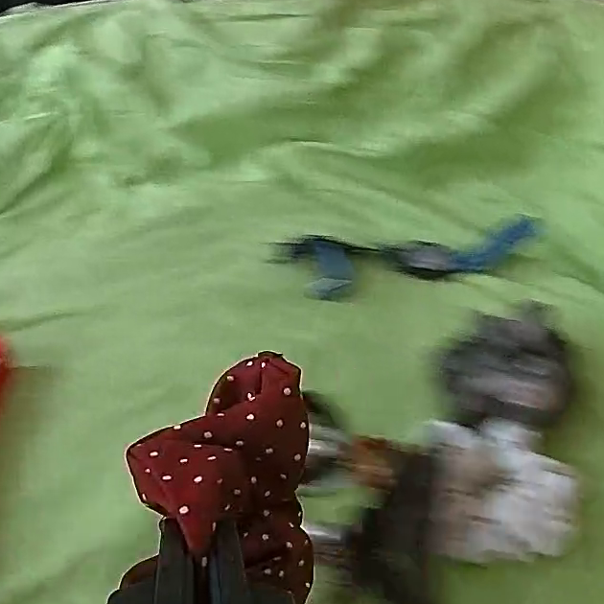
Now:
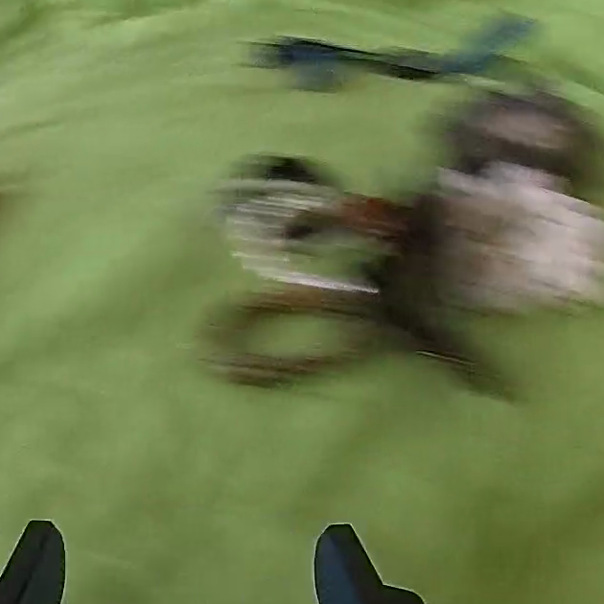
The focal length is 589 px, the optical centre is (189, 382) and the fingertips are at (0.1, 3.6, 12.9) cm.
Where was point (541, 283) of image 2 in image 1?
[507, 543]
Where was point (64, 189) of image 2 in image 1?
[96, 393]
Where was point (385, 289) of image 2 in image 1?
[371, 538]
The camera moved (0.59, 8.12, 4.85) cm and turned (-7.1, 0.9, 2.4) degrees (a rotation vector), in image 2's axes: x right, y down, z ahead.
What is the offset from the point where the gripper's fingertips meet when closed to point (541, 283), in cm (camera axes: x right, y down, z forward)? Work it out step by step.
Match in image 1: (507, 543)
Lens distortion: too large to triangulate
Depth ≈ 21.7 cm
Right of the camera ≈ 15.1 cm
Down from the camera ≈ -4.2 cm
Offset = (right, down, depth) - fingertips = (15.1, -4.2, 21.7) - (0.1, 3.6, 12.9) = (15.0, -7.8, 8.8) cm
Between the fingers? no
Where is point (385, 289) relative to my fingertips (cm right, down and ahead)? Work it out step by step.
Match in image 1: (371, 538)
Lens distortion: too large to triangulate
Depth ≈ 24.0 cm
Right of the camera ≈ 8.4 cm
Down from the camera ≈ -4.0 cm
Offset = (right, down, depth) - fingertips = (8.4, -4.0, 24.0) - (0.1, 3.6, 12.9) = (8.3, -7.6, 11.1) cm
Between the fingers? no
